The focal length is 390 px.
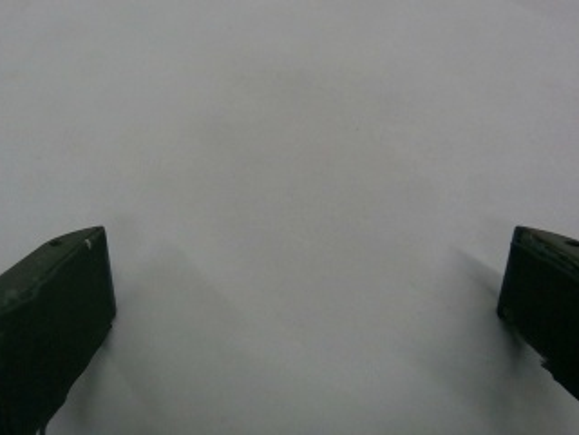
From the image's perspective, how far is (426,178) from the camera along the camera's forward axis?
0.114 meters

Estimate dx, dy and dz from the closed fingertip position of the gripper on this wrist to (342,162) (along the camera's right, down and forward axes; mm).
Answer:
(12, -22, 2)

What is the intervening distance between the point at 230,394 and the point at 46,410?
38 millimetres

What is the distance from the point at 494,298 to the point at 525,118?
60 mm

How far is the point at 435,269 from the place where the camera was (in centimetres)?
10.2

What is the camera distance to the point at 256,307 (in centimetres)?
9.6

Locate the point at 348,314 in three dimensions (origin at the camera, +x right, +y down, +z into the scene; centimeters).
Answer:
(1.4, 2.3, 9.6)

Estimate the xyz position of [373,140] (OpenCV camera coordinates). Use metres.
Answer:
(0.025, -0.023, 0.119)

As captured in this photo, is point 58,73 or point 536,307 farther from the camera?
point 58,73

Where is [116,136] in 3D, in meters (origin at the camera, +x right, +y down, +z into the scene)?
(-0.052, -0.024, 0.116)

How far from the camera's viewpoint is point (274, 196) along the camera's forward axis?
109 millimetres

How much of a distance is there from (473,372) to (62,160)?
122 mm

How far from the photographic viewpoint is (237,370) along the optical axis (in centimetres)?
9.0

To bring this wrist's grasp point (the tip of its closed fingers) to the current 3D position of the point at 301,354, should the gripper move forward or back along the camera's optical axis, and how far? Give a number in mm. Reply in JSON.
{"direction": "back", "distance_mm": 21}

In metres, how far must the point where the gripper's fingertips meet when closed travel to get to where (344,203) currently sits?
0.016

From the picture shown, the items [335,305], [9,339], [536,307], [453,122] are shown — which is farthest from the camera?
[453,122]

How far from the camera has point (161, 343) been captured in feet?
0.299

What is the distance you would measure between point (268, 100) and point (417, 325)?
3.07 inches

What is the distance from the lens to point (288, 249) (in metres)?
0.103

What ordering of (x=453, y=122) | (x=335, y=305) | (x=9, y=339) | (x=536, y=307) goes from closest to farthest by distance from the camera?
(x=9, y=339) < (x=536, y=307) < (x=335, y=305) < (x=453, y=122)

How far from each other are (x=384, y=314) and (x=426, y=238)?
0.024 metres

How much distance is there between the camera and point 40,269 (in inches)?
2.52

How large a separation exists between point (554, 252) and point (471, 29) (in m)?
0.100

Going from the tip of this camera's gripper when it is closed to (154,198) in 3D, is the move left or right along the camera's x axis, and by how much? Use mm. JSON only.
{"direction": "left", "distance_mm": 41}

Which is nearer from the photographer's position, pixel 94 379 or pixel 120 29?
pixel 94 379

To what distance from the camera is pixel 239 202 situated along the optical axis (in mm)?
108

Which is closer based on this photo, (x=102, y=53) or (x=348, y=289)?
(x=348, y=289)
